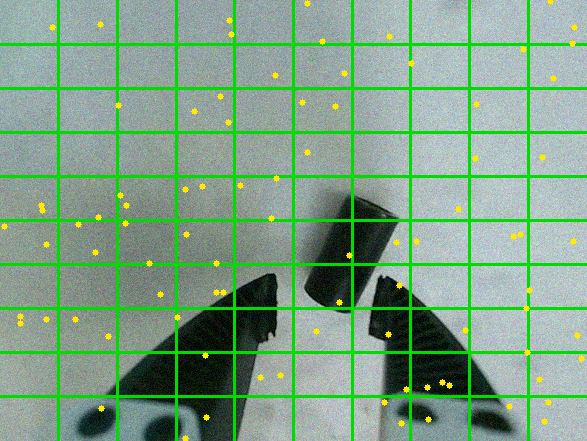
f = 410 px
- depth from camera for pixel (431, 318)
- approx. 10.7 centimeters
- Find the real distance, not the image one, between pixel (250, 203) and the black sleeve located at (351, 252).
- approx. 3.8 centimeters
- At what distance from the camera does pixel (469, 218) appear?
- approx. 13.9 centimeters
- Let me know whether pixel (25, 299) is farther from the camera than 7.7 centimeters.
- yes
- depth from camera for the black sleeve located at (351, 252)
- approx. 12.7 centimeters
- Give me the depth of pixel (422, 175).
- approx. 13.7 centimeters
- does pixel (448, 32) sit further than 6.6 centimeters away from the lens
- yes
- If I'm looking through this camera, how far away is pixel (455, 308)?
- approx. 14.6 centimeters
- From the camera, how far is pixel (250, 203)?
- approx. 13.9 centimeters
